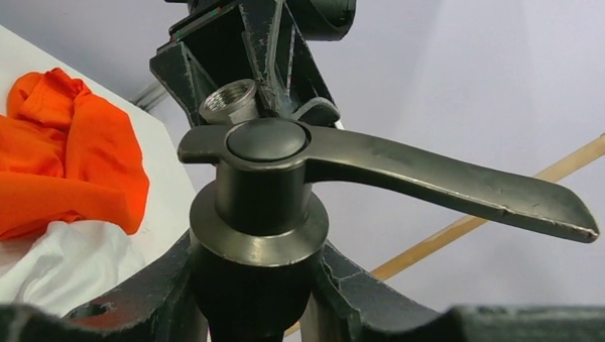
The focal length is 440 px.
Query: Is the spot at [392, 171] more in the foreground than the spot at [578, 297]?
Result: Yes
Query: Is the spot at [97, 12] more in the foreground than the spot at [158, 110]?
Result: Yes
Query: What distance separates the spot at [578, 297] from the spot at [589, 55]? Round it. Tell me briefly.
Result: Approximately 38 cm.
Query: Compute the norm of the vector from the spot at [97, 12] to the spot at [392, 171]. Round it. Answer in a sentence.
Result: The distance is about 82 cm.
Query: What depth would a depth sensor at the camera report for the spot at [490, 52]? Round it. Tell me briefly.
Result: 80 cm from the camera.
